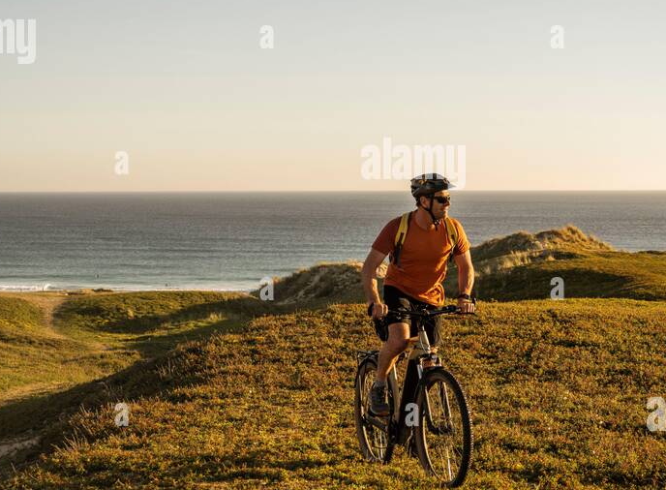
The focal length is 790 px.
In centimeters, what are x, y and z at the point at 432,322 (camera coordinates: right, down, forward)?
(131, 103, 1037)

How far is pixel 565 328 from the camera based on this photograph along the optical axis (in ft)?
72.0

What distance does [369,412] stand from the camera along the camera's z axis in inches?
462

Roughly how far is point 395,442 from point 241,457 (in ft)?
9.13

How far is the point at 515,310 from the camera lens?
24887 mm

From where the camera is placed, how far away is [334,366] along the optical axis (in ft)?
64.9

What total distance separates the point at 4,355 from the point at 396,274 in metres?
33.0

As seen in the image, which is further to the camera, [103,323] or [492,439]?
[103,323]

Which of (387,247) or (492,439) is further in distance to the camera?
(492,439)

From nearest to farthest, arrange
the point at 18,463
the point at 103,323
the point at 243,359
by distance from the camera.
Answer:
the point at 18,463, the point at 243,359, the point at 103,323

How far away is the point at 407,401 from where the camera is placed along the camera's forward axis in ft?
35.8

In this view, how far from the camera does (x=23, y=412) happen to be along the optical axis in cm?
2352

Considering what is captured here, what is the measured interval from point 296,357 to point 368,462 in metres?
8.57

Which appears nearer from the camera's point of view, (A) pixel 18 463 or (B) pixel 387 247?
(B) pixel 387 247

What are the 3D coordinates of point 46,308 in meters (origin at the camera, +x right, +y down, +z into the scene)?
(-20.42, 4.52, 59.76)

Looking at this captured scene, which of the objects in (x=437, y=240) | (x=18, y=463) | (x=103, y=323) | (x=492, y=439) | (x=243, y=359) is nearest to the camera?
(x=437, y=240)

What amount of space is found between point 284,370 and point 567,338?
7.61m

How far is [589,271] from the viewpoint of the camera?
41905mm

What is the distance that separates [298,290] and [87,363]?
25.7m

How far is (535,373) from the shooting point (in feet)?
60.0

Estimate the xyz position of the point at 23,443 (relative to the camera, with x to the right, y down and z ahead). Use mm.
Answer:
(-7343, 4730, 20091)

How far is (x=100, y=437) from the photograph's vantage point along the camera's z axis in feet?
52.2

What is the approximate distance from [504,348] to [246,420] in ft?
25.6
